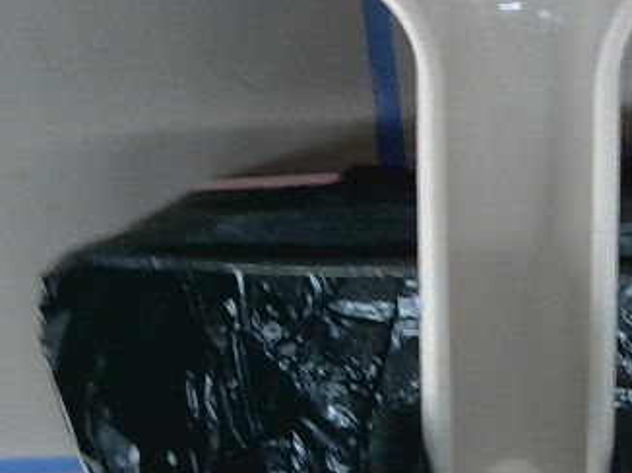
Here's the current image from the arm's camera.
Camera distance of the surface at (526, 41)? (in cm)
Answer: 14.2
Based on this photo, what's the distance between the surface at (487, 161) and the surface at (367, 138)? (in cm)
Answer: 20.0
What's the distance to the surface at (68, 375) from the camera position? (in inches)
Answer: 12.8
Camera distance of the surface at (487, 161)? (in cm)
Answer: 14.3
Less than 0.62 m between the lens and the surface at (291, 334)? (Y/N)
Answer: Y
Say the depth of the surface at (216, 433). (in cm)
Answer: 32.9
